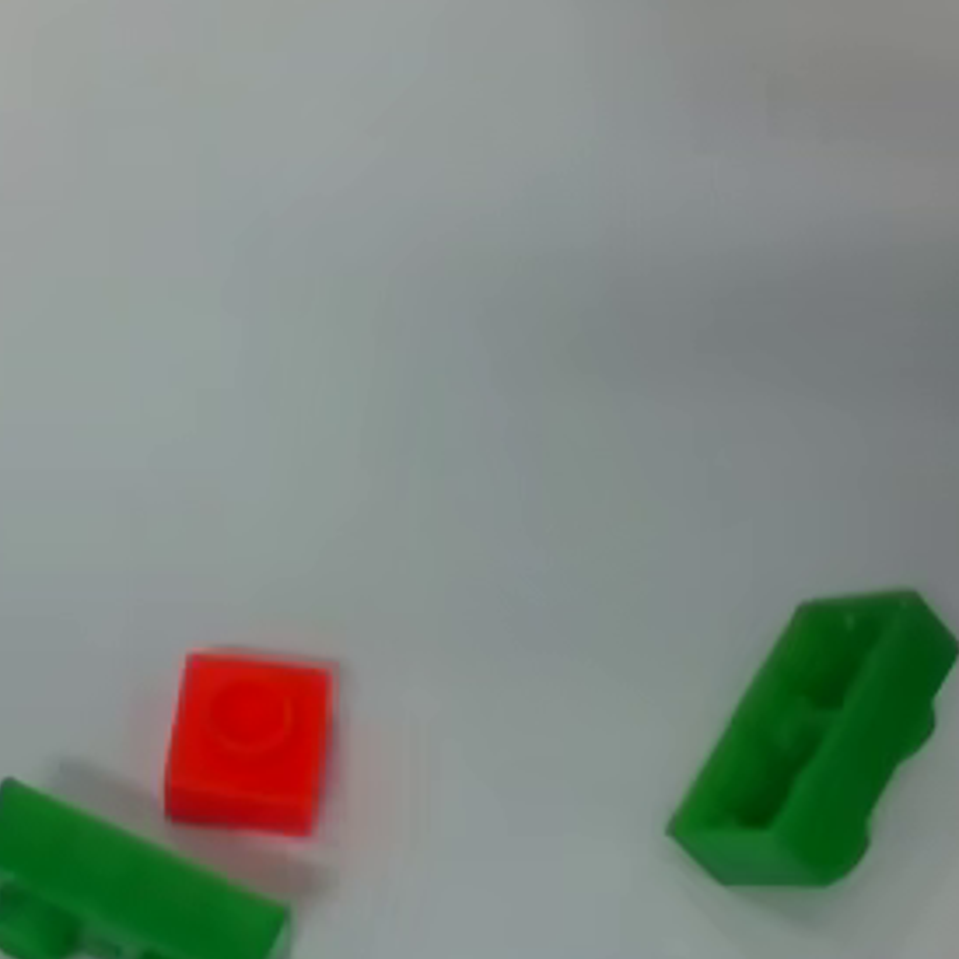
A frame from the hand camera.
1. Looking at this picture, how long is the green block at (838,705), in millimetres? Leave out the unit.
34
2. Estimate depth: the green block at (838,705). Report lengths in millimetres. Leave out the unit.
213
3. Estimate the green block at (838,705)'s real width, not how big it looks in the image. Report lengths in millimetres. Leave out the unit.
16
